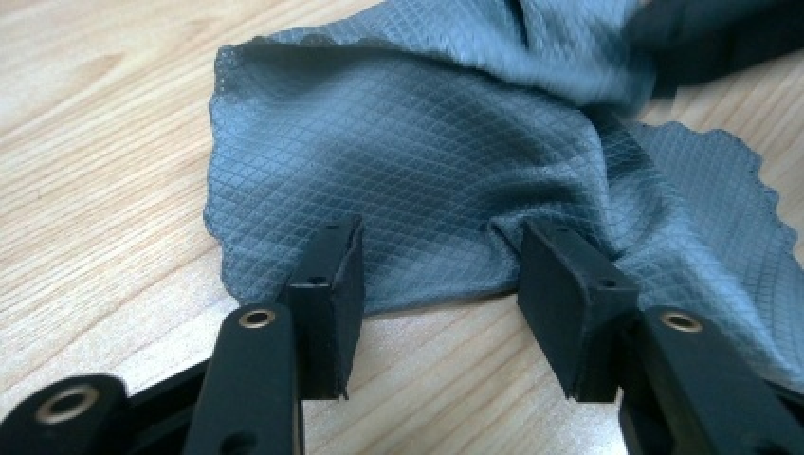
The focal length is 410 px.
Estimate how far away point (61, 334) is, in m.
0.104
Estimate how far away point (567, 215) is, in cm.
9.4
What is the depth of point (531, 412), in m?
0.097
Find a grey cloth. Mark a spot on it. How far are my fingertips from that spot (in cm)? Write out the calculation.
Where the fingertips would meet: at (437, 255), depth ≈ 11.4 cm
Grey cloth: at (397, 116), depth ≈ 8.9 cm
Forward = object depth - fingertip depth = 8.9 - 11.4 = -2.5 cm
Right of the fingertips ≈ -1.1 cm
Down from the fingertips ≈ -3.1 cm
Straight-line distance = √(forward² + right² + down²) = √((-2.5)² + (-1.1)² + (-3.1)²) = 4.1 cm
